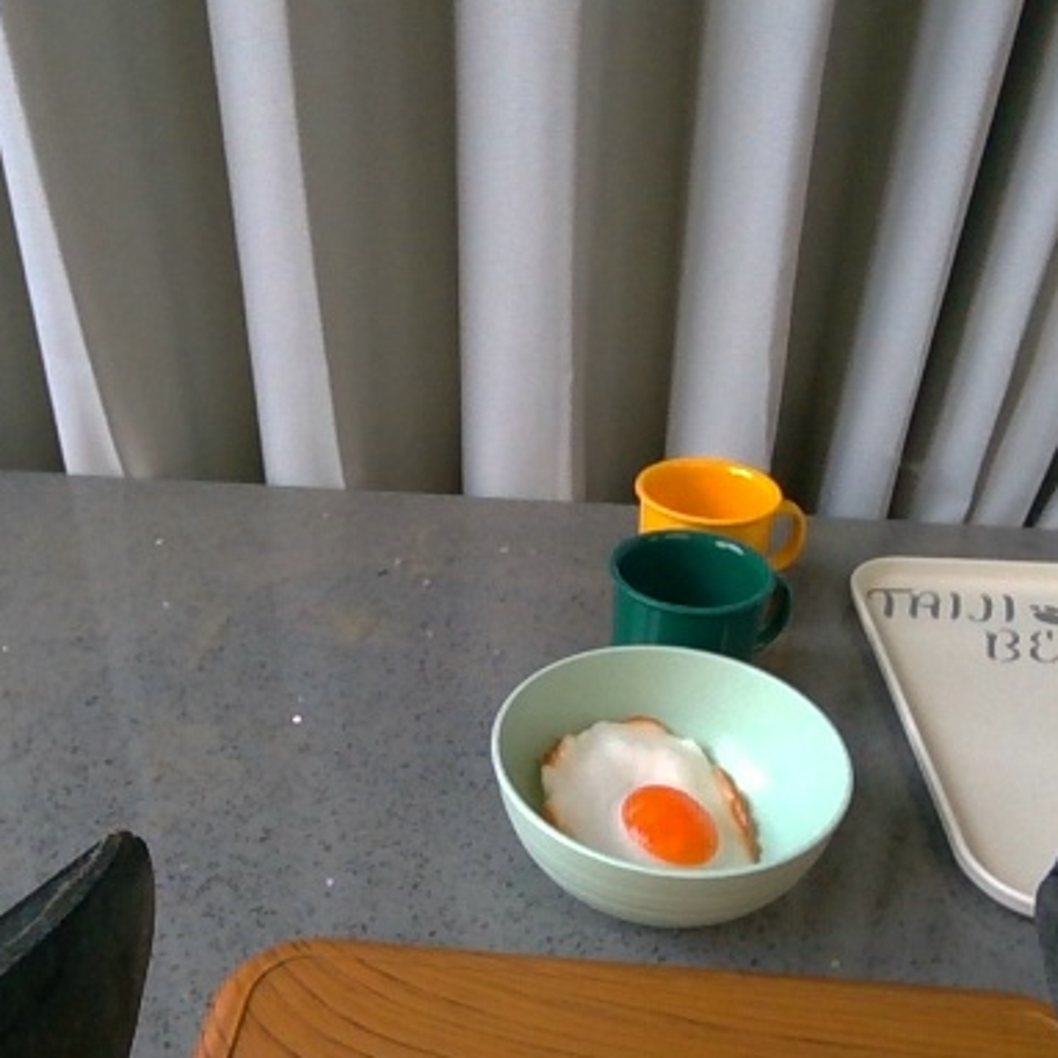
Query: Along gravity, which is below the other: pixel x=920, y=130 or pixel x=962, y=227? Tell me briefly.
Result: It's pixel x=962, y=227.
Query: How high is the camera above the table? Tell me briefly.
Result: It's 30.6 centimeters up.
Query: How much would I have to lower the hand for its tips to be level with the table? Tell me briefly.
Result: The drop is 23.3 centimeters.
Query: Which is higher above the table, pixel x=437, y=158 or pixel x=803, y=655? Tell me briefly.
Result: It's pixel x=437, y=158.
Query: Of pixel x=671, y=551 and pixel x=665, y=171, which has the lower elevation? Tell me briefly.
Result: Pixel x=671, y=551 is lower.
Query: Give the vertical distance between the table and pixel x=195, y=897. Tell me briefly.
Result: Its height is 0.0 centimeters.
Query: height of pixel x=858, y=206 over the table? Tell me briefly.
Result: Its height is 18.4 centimeters.
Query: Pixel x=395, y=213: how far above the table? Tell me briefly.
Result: It's 17.1 centimeters up.
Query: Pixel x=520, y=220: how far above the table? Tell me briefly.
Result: It's 17.8 centimeters up.
